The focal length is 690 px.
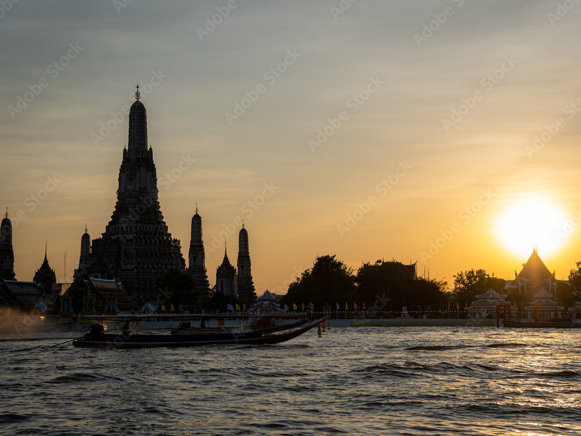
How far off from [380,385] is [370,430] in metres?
9.47

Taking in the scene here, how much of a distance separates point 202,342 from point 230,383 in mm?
18776

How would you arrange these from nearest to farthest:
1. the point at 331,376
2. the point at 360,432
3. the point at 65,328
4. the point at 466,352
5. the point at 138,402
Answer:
the point at 360,432 → the point at 138,402 → the point at 331,376 → the point at 466,352 → the point at 65,328

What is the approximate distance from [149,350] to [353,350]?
48.4ft

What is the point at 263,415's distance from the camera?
23.9 meters

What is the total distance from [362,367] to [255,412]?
552 inches

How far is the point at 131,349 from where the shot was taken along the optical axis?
4977 cm

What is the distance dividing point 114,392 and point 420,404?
13.0 metres

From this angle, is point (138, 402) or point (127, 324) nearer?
point (138, 402)

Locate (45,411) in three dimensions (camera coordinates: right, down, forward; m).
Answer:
(-8.83, 6.98, 24.87)

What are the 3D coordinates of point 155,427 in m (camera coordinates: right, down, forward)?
(-4.33, 6.75, 22.14)

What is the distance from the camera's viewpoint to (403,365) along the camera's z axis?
38.1 m

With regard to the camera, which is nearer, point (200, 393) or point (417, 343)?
point (200, 393)

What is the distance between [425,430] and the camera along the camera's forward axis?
21205mm

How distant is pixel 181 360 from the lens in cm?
4251

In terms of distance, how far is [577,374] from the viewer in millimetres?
33823

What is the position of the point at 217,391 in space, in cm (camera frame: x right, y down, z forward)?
(-316, 748, 2967)

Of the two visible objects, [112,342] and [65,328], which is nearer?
[112,342]

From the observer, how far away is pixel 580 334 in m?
71.2

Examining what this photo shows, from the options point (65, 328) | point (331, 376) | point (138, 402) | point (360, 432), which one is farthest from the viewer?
point (65, 328)

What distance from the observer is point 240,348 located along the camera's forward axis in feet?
171

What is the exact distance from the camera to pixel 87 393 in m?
29.3

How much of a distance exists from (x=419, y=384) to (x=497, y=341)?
93.9 ft
